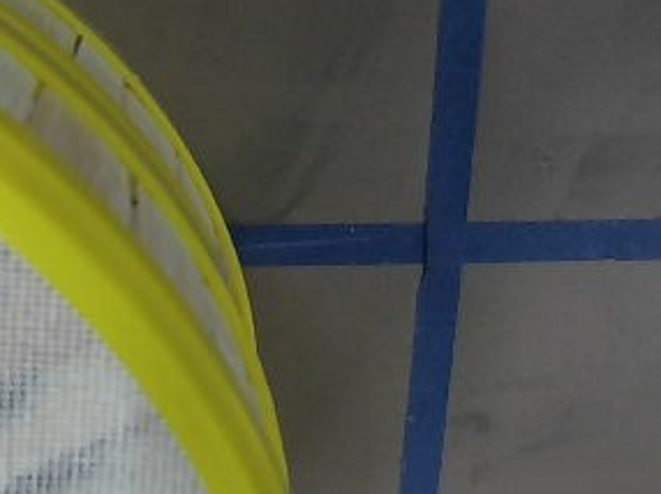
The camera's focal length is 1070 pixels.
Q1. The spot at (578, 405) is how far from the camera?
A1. 27.0 centimetres

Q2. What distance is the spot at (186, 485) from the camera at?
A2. 15.1 centimetres

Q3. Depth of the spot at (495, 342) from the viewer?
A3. 26.0 centimetres

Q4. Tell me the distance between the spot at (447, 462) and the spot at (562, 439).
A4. 2.9 centimetres

